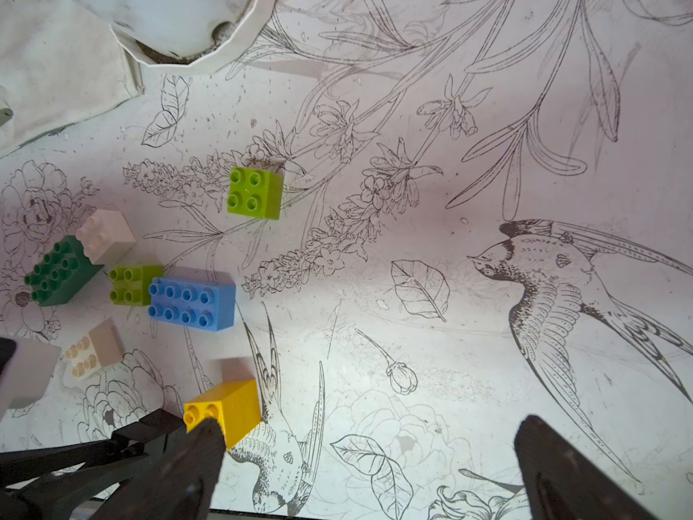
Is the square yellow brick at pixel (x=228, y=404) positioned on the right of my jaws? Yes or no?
no
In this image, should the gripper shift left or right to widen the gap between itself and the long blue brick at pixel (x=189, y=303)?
right
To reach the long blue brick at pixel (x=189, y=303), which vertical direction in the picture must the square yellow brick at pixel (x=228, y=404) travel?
up
